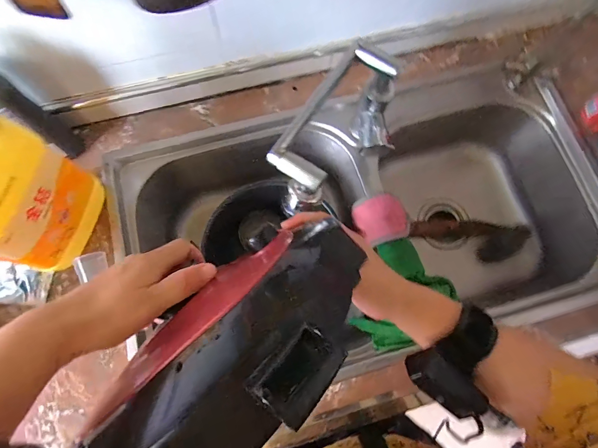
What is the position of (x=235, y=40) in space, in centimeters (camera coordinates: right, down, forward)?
(-13.5, -39.1, 71.2)

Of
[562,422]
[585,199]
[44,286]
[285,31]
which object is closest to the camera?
[562,422]

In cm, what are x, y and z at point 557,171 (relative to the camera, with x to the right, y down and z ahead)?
(45.5, -9.3, 58.7)

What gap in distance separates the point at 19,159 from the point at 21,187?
0.030m

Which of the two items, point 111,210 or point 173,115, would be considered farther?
point 173,115

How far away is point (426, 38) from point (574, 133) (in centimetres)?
30.1

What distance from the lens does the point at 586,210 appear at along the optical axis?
0.557 meters

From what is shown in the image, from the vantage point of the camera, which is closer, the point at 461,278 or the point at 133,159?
the point at 133,159

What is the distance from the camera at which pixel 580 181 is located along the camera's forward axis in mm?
558

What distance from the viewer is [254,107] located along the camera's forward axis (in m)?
0.581

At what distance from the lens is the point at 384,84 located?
45.3cm

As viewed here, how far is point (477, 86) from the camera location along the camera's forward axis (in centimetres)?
62.4

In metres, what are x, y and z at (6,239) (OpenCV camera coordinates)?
(-0.321, 0.017, 0.366)

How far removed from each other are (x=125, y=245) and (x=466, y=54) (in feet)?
2.255

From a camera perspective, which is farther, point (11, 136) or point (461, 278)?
point (461, 278)

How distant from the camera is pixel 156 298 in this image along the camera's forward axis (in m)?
0.244

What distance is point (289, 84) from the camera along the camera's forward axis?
1.943ft

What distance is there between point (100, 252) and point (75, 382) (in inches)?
7.17

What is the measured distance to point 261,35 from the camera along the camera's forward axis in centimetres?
70.3

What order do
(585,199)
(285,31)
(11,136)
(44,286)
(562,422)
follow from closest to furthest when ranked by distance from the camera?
(562,422) < (11,136) < (44,286) < (585,199) < (285,31)

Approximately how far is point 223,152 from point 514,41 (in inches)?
22.82

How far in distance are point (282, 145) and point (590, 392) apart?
1.197 ft

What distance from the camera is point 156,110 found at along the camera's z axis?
1.888 feet
